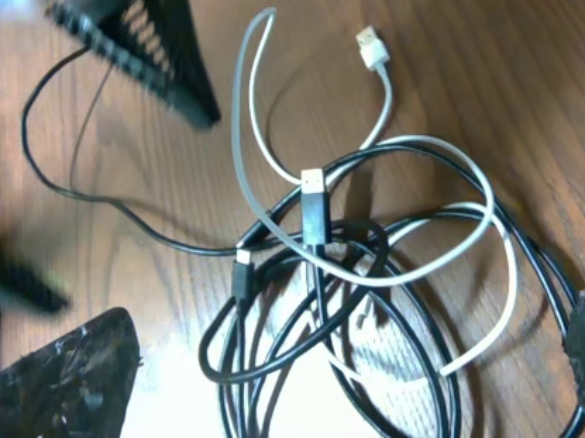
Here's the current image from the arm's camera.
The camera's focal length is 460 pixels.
what's the forward distance to the white connector at pixel x=374, y=51 from the fingertips along the gripper's pointing direction
Tell me briefly.
Approximately 203 mm.
gripper cam: up or down to line up with the white connector at pixel x=374, y=51? Tell me briefly.
Up from the camera's view.
need to line the fingers up with the white connector at pixel x=374, y=51, which way, left or right? Tell me briefly.
right
